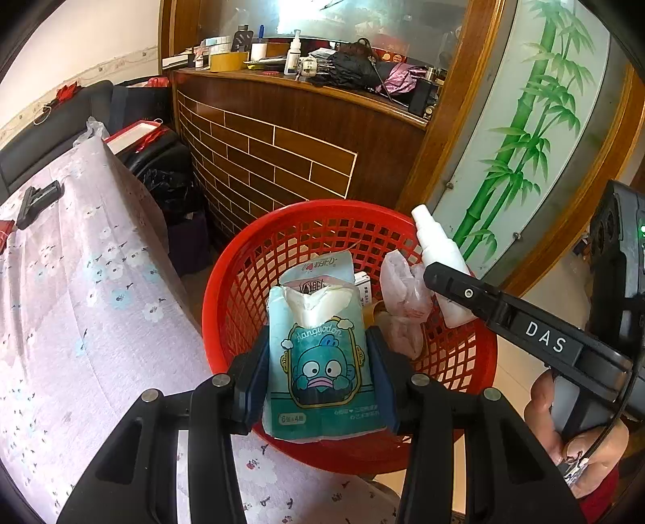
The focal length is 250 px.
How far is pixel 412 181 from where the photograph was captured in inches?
15.59

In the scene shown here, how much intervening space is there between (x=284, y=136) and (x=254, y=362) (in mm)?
525

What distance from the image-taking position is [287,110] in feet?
1.44

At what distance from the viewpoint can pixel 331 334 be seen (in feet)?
0.33

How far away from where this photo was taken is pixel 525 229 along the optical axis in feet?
1.28

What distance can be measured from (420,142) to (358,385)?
1.281 feet

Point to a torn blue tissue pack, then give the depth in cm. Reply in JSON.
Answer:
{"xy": [318, 355], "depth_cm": 9.4}

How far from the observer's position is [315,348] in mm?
96

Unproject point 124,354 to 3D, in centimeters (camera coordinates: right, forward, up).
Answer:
(-14.8, 13.5, -6.4)

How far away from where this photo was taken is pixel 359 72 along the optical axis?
1.085 feet

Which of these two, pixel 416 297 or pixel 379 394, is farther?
pixel 416 297

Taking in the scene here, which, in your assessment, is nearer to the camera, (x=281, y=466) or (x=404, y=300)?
(x=281, y=466)

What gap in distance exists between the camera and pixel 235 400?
6.7 cm

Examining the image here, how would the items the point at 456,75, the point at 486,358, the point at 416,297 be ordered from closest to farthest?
the point at 486,358
the point at 416,297
the point at 456,75

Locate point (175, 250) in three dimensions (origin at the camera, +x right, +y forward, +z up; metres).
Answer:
(-0.589, 0.881, 0.073)

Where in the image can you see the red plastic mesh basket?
(225, 306)

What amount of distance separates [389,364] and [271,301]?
0.06 metres

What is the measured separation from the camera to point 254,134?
534 mm

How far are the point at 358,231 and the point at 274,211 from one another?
0.08 m
